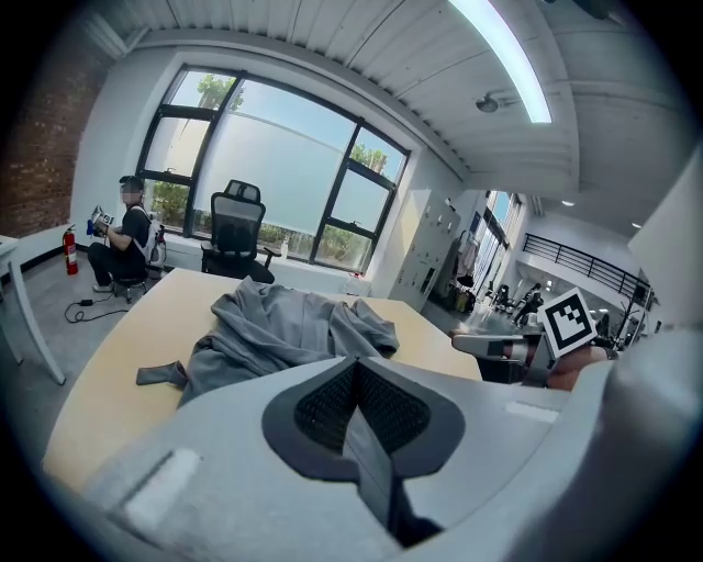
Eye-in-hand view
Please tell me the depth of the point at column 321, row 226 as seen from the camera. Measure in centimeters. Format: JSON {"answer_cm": 213.9}
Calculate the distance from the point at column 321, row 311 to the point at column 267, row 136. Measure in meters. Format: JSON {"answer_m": 2.239}
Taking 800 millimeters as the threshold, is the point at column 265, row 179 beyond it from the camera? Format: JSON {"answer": true}
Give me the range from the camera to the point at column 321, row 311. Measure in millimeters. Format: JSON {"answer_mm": 453}
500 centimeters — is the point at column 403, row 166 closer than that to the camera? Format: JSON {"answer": true}
